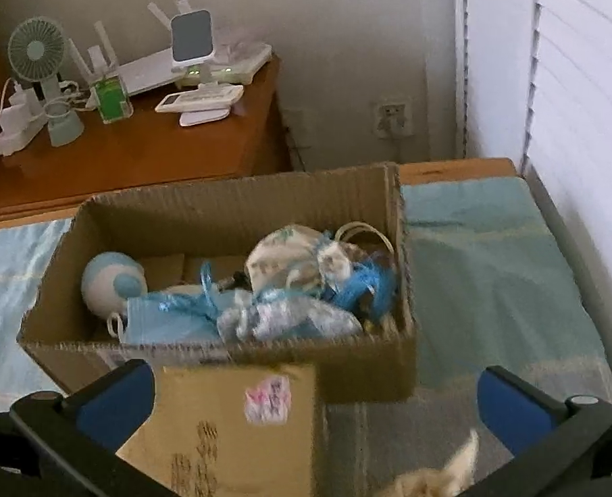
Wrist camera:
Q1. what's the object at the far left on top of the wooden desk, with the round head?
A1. It's a small green desk fan.

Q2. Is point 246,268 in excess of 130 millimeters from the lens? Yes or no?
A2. Yes

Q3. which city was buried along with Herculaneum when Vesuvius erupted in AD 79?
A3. Pompeii was buried in that eruption.

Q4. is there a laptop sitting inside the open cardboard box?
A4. No, there's no laptop in the box.

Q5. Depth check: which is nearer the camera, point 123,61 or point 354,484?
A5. Point 354,484

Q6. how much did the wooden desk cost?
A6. Can't tell the price of the desk from a photo.

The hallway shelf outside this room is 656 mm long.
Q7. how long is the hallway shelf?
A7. 656 mm

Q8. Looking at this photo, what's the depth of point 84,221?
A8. 343 millimeters

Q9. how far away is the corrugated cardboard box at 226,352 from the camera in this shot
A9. 240 millimeters

